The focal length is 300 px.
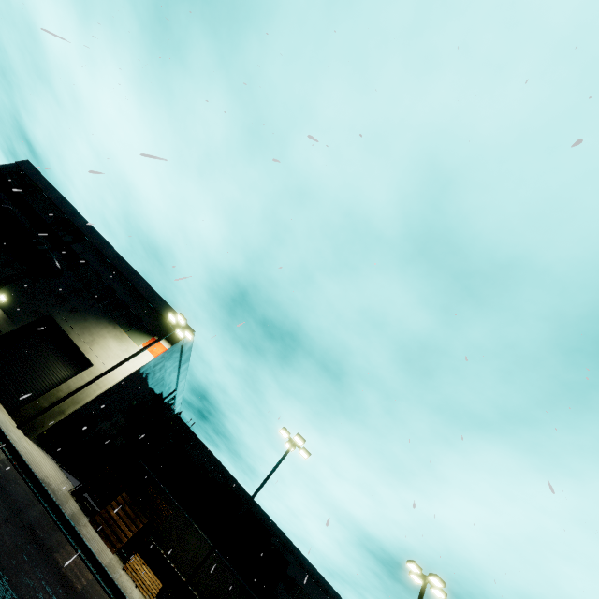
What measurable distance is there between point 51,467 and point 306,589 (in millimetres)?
32953

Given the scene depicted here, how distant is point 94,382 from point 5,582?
14553 millimetres

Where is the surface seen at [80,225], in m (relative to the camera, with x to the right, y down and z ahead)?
(-18.56, -6.29, 25.33)

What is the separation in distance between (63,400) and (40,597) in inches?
530

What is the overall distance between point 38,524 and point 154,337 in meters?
14.4

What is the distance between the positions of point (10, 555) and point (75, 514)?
895 centimetres

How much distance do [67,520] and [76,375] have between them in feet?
34.9

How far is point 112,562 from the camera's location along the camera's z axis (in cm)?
1239

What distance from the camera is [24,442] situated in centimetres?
1423

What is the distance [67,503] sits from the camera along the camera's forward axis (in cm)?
1296

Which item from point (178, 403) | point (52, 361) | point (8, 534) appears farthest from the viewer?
point (178, 403)

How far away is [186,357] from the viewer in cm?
2611

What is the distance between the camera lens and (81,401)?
1811cm

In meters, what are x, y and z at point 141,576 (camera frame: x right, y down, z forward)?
(-7.28, 12.77, 13.83)

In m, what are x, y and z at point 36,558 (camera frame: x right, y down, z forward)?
(-5.93, 5.83, 6.74)

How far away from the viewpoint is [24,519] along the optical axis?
25.8 feet

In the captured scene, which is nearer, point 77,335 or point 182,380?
point 77,335

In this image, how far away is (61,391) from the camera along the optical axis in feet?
59.7

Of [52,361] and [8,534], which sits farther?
[52,361]

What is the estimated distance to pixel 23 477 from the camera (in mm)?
10594

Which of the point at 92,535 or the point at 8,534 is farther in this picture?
the point at 92,535

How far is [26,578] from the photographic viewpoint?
223 inches

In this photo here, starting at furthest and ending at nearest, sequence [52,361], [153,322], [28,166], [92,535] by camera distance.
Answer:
[28,166]
[153,322]
[52,361]
[92,535]
